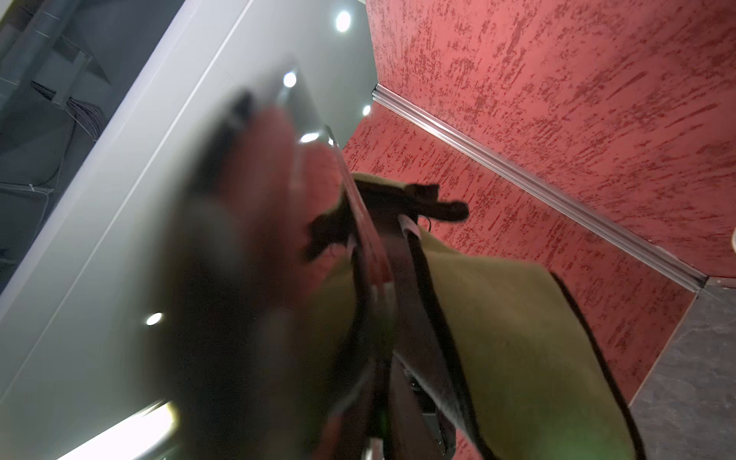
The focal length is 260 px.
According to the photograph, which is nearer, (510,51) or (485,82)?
(510,51)

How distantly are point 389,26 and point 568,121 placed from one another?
40.1 centimetres

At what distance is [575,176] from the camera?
60.6cm

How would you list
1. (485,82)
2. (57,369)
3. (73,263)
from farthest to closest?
(57,369)
(73,263)
(485,82)

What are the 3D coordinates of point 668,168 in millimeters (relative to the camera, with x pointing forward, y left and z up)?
(440, -523, 90)

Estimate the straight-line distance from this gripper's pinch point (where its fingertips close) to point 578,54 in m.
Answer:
0.498

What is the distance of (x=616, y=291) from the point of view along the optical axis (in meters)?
0.673

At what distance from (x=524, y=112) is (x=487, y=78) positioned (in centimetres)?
10.4

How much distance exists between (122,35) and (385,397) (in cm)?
206.8

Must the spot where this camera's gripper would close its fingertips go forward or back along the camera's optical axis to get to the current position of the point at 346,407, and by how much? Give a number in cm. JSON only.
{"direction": "back", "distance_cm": 2.7}

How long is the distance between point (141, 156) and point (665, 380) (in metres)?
2.152

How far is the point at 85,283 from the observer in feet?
4.938

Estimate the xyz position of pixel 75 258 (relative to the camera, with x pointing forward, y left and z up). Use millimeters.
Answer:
(1390, 1557, -167)

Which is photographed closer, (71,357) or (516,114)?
(516,114)

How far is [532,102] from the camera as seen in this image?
49.5 cm

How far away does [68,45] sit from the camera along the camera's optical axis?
3.930 ft

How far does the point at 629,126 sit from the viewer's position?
417 mm

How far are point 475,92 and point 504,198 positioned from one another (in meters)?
0.308

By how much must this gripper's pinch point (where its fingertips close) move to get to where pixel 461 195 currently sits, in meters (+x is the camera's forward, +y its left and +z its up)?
(0.666, -0.288, 0.132)

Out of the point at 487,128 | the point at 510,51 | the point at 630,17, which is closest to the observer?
the point at 630,17

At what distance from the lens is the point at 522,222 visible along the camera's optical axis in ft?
2.387

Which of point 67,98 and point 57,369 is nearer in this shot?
point 67,98

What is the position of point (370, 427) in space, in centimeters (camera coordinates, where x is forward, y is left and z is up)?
(6.3, -0.2, -4.6)

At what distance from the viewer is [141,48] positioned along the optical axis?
1443 millimetres

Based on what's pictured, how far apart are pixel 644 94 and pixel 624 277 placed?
1.701 feet

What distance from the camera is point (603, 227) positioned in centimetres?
67.6

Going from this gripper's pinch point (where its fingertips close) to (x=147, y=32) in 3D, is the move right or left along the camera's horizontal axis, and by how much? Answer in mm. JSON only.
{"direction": "left", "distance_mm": 1208}
